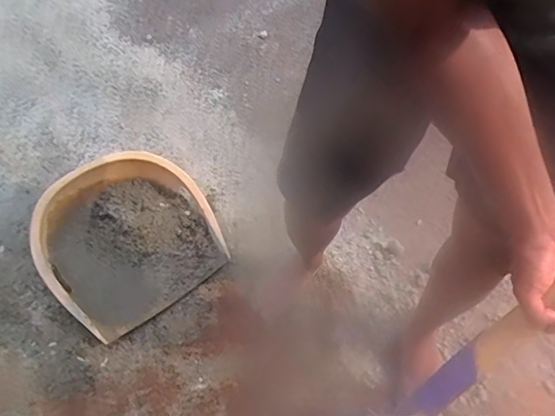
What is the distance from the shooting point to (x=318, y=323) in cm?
118.7

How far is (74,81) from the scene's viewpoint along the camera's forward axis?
1.480m

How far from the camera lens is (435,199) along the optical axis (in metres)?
1.314

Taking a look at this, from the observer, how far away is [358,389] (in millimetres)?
1122

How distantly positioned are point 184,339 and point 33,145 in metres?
0.717

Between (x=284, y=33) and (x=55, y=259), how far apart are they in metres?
1.010

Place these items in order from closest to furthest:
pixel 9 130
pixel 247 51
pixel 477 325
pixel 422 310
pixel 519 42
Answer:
pixel 519 42
pixel 422 310
pixel 477 325
pixel 9 130
pixel 247 51

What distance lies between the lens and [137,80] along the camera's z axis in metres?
1.495

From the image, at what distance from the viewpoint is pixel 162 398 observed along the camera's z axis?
1.094 m

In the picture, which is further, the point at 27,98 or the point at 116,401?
the point at 27,98

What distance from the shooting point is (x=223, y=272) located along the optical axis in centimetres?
121.6

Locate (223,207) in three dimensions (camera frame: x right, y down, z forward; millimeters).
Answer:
(-148, -1, 1301)

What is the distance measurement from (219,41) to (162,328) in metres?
0.943

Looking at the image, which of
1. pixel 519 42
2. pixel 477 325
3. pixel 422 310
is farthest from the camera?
pixel 477 325

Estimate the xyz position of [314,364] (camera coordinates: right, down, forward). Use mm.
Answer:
(88, 374, 1150)

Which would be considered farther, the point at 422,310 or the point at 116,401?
the point at 116,401

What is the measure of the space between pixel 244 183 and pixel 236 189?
0.099ft

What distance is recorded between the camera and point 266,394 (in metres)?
1.109

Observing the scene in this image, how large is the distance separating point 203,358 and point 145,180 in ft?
1.549

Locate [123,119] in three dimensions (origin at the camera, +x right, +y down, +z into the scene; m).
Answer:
(-0.457, -0.262, 1.428)

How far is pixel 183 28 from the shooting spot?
1.589 m

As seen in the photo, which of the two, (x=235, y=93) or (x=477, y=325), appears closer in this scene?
(x=477, y=325)

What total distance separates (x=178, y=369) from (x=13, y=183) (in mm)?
696
